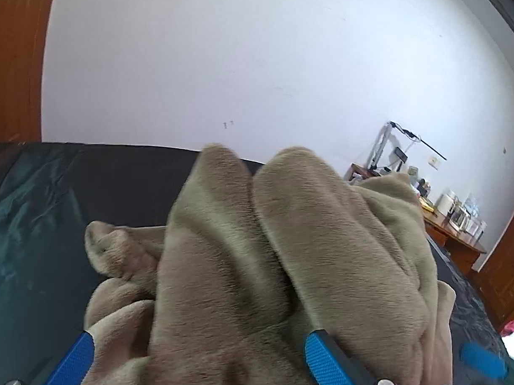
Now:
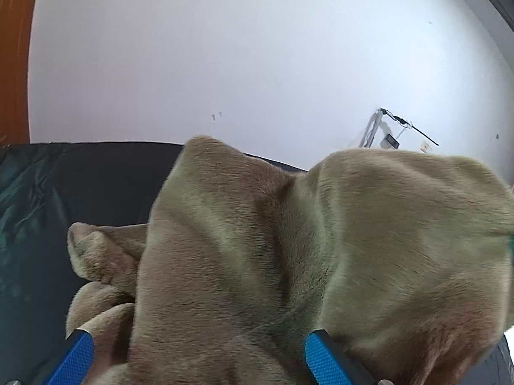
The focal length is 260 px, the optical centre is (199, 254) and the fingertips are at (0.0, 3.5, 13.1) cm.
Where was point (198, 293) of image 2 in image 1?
[216, 292]
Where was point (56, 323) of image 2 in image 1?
[72, 317]
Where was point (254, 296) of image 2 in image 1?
[266, 299]
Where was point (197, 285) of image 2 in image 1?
[216, 284]
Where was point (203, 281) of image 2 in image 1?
[220, 281]
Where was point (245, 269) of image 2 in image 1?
[258, 274]
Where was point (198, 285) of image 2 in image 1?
[216, 284]
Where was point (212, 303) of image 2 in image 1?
[229, 302]
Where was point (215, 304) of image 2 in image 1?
[231, 304]
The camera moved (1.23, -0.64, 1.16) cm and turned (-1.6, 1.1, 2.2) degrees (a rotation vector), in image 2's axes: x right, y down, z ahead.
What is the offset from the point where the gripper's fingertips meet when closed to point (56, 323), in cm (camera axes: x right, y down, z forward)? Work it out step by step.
Same point in image 1: (72, 317)
Lens distortion: too large to triangulate
Depth ~ 25.1 cm
Right of the camera ~ -16.1 cm
Down from the camera ~ 7.7 cm
From the fingertips = (right, down, depth) - fingertips = (-16.1, 7.7, 25.1) - (0.0, 3.5, 13.1) = (-16.1, 4.2, 12.0) cm
Between the fingers? no
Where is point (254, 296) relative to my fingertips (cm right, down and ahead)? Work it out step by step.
Same point in image 1: (266, 299)
Lens distortion: small
Without the rotation = (266, 299) rotated by (1.6, -1.1, -2.2) degrees = (262, 289)
Shift in x = 262 - 254 = 8 px, too small to triangulate
Depth ~ 13.2 cm
Right of the camera = (x - centre x) * depth / focal length = (254 - 199) * 13.2 / 260 = 2.8 cm
Down from the camera = (y - centre y) * depth / focal length = (296 - 254) * 13.2 / 260 = 2.1 cm
From the fingertips = (right, down, depth) - fingertips = (2.8, 2.1, 13.2) - (0.0, 3.5, 13.1) = (2.8, -1.4, 0.1) cm
Between the fingers? maybe
